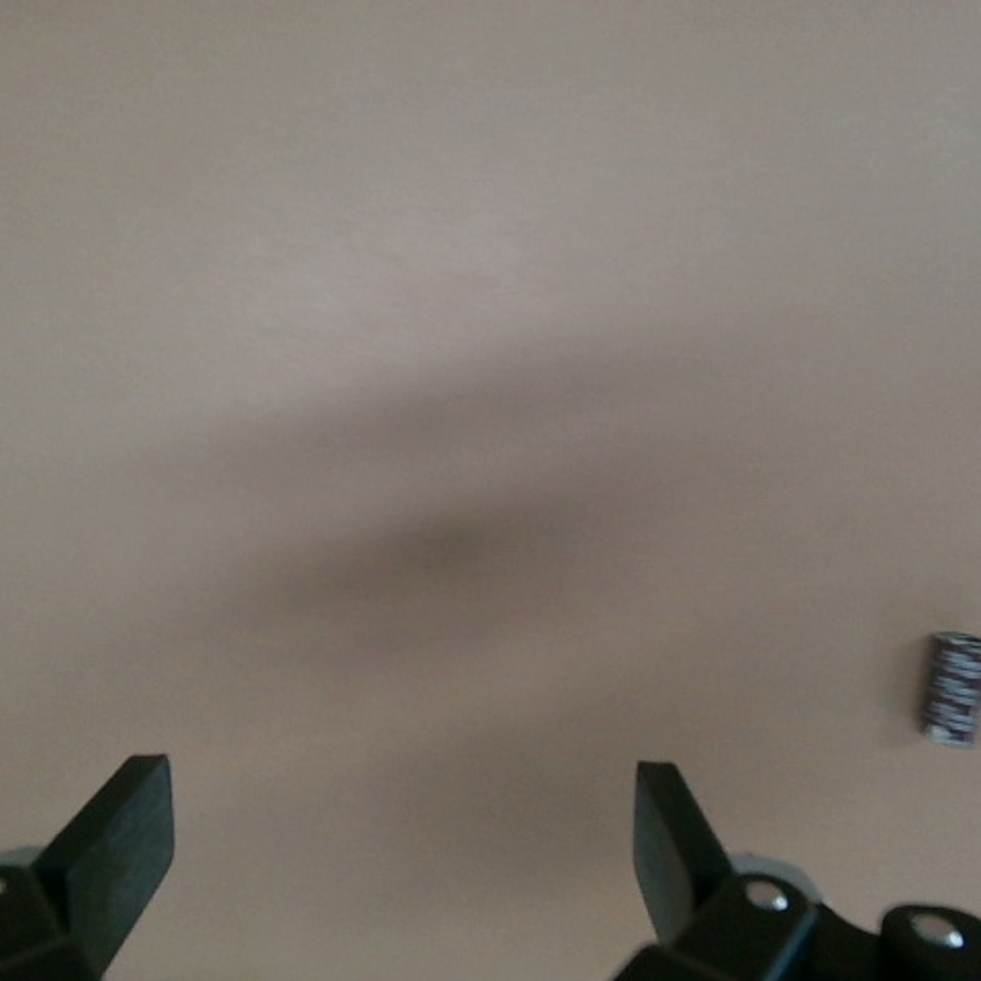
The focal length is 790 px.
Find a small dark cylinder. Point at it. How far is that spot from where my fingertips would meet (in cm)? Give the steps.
Where the fingertips would meet: at (410, 781), depth: about 16.4 cm
Small dark cylinder: at (959, 691), depth: about 45.0 cm
Forward = object depth - fingertip depth = 45.0 - 16.4 = 28.6 cm
Right of the fingertips: about 29.6 cm
Down from the fingertips: about 5.4 cm
Total distance = sqrt(forward^2 + right^2 + down^2) = sqrt(28.6^2 + 29.6^2 + 5.4^2) = 41.5 cm
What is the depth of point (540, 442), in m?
0.434
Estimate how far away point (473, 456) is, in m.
0.434
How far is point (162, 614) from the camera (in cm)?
44.2
